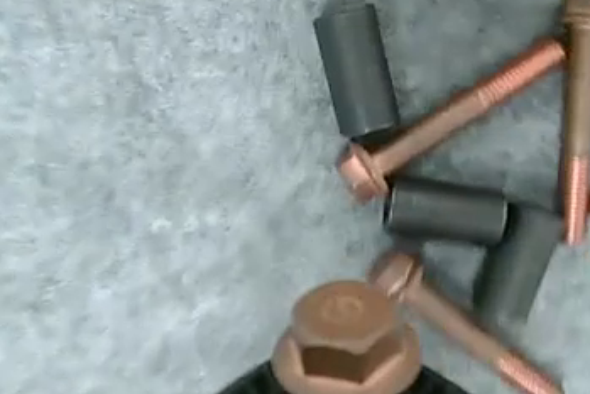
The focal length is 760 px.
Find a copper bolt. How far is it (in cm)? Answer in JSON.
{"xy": [364, 169], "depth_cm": 21.9}
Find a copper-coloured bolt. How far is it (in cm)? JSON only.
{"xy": [398, 271], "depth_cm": 22.4}
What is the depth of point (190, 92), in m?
0.223
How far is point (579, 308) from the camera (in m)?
0.247
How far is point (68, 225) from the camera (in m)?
0.227
